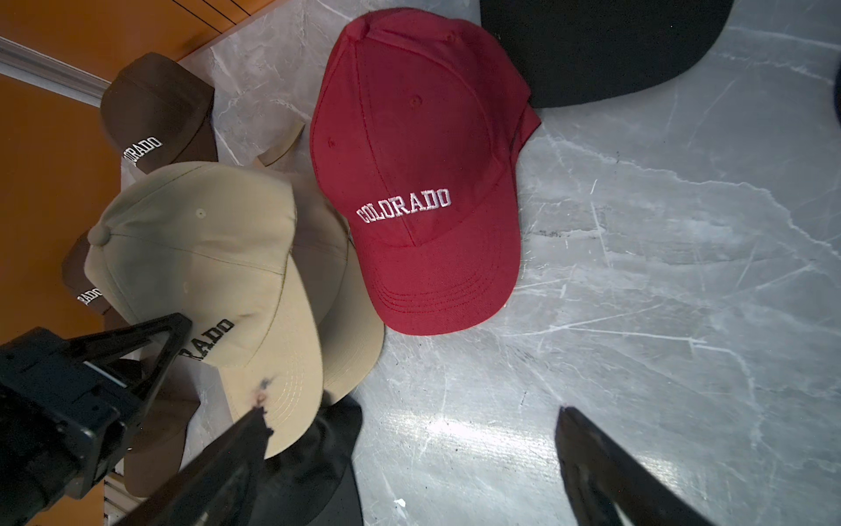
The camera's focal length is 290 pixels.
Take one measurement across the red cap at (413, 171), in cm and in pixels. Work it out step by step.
Real span ~ 17.3 cm
Endpoints: (311, 157), (516, 186)
Span in pixels = sqrt((516 - 311)**2 + (186 - 157)**2) = 207 px
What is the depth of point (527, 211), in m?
0.265
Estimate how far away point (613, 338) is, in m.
0.234
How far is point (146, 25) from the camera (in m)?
0.479
